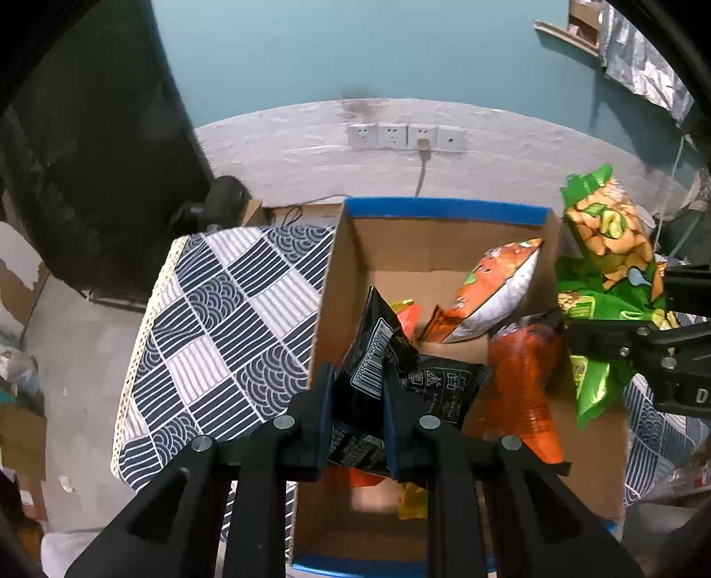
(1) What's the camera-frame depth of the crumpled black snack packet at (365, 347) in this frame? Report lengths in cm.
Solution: The crumpled black snack packet at (365, 347) sits about 11 centimetres away.
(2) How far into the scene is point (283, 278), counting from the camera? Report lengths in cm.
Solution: Around 35 centimetres.
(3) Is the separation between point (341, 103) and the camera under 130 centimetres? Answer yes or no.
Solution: Yes
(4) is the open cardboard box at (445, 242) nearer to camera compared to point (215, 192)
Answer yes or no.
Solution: Yes
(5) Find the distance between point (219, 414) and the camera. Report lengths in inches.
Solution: Roughly 10 inches.
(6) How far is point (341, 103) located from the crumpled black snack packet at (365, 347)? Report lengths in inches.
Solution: ~29 inches
